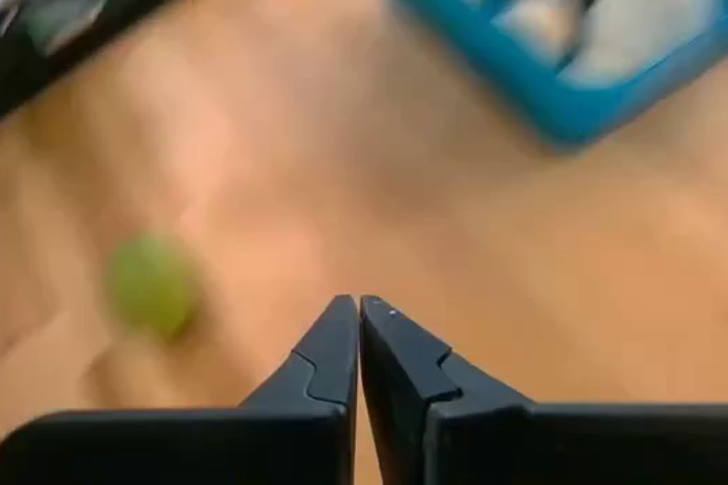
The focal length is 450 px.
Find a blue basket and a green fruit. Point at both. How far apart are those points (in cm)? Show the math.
Blue basket: pixel (575, 113), depth ≈ 19.2 cm
Green fruit: pixel (152, 291), depth ≈ 22.3 cm
Gap across the image ≈ 21.1 cm
Depth gap = 22.3 - 19.2 = 3.1 cm
Straight-line distance = √(gap across the image² + depth gap²) = √(21.1² + 3.1²) = 21.3 cm
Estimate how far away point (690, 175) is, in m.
0.212
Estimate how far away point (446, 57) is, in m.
0.268
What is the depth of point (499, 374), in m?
0.201
